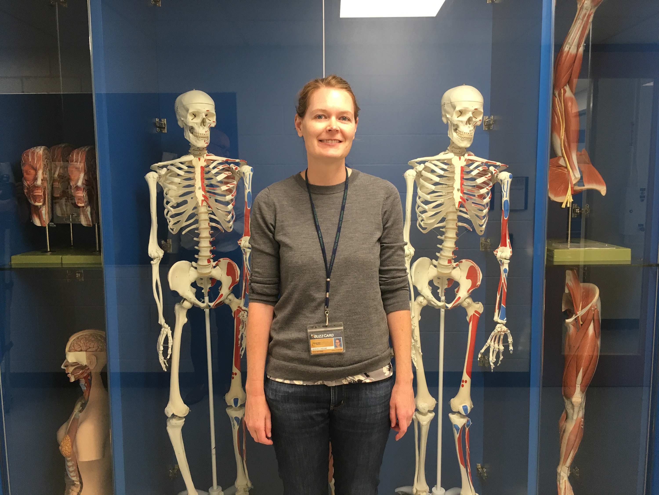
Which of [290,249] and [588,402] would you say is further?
[588,402]

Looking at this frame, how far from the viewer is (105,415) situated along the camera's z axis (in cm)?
233

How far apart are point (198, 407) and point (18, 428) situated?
2.64 feet

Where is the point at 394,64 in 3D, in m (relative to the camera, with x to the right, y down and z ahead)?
(0.30, -0.84, 2.33)

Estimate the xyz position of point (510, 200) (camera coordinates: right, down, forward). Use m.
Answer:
(0.81, -0.21, 2.27)

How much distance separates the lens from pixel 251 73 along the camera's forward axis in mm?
2344

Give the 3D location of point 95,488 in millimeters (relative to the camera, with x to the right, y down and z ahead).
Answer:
(-1081, 1112, 2352)

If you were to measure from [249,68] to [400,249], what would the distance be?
129 cm

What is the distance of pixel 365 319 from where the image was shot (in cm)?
146

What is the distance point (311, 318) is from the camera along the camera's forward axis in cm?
145

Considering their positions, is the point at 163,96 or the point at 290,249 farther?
the point at 163,96

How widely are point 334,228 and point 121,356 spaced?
140cm

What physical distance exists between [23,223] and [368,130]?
1611 millimetres

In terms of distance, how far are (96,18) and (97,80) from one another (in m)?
0.26

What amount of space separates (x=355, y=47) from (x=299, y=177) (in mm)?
1048

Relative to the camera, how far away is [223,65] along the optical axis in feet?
7.66

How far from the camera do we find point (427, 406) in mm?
2334

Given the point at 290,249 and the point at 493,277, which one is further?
the point at 493,277

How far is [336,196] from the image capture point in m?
1.50

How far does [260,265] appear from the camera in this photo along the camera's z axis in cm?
149

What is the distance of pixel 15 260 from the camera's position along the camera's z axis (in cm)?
227
